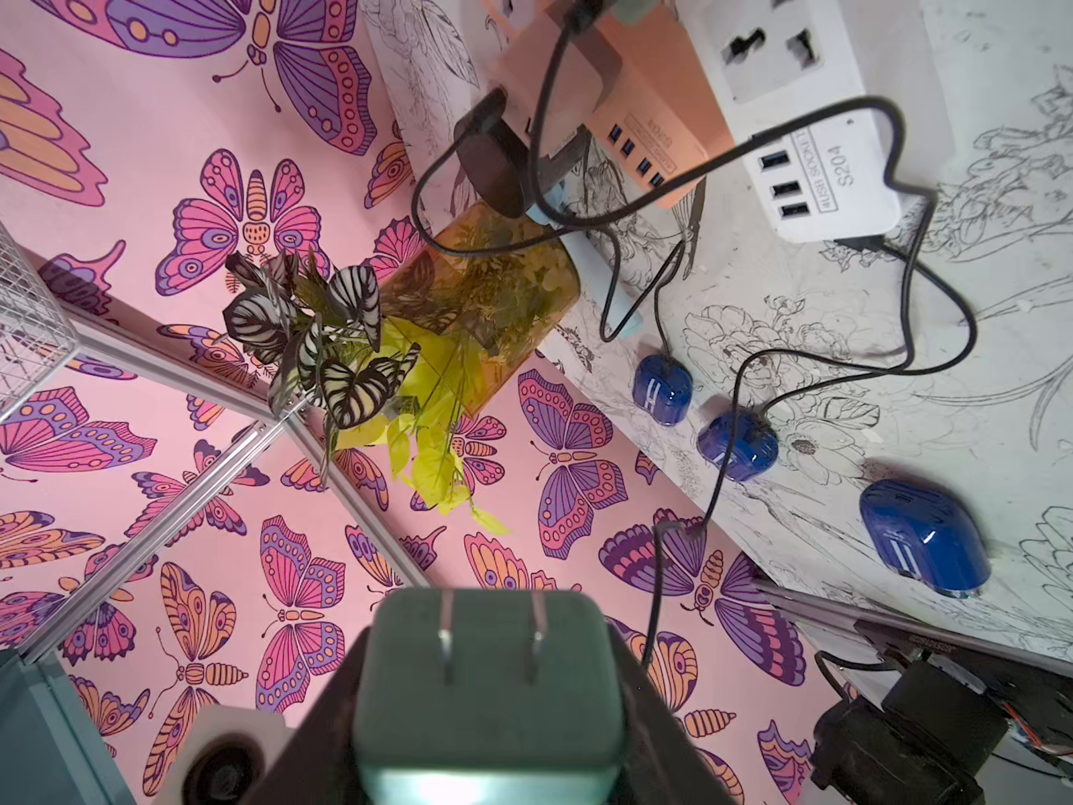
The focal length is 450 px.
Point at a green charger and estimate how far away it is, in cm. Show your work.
Location: (491, 700)
Opposite edges: (358, 696), (621, 696)
Span in pixels = 621 - 358 = 263 px
Real span ~ 3.9 cm
Depth = focal length * real span / span in pixels = 450 * 3.9 / 263 = 6.7 cm
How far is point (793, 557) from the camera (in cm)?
51.3
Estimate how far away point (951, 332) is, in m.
0.203
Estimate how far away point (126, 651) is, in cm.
78.1
